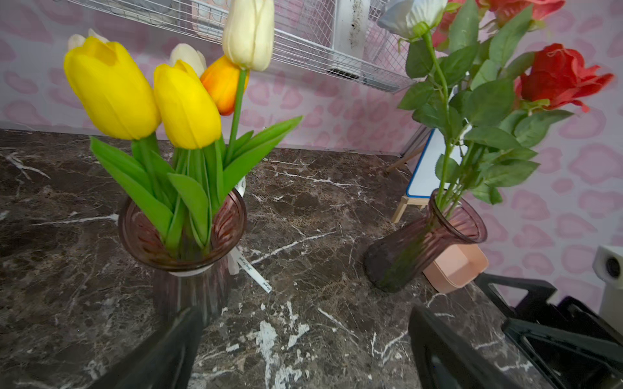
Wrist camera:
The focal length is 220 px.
How far should you strafe to line up with the flower at pixel 250,26? In millimeters, please. No need to be exact. Leave out the unit. Use signs: + is right.
-33
need the TCP aimed at the flower at pixel 250,26, camera frame up or down?
up
How far does the arm still need to advance before the fingertips are even with the flower at pixel 250,26? In millimeters, please. No need to be exact. Leave out the unit.
101
